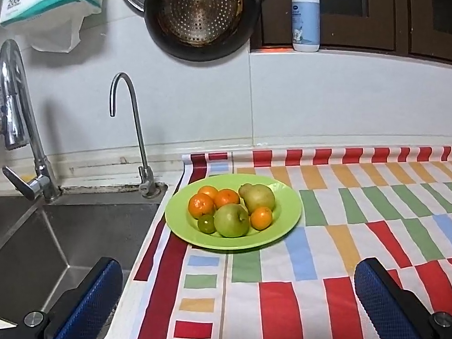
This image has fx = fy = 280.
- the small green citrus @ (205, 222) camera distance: 41 centimeters
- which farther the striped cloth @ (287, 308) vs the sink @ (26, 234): The sink
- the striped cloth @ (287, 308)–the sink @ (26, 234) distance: 54 centimeters
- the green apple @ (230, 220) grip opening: 5 centimeters
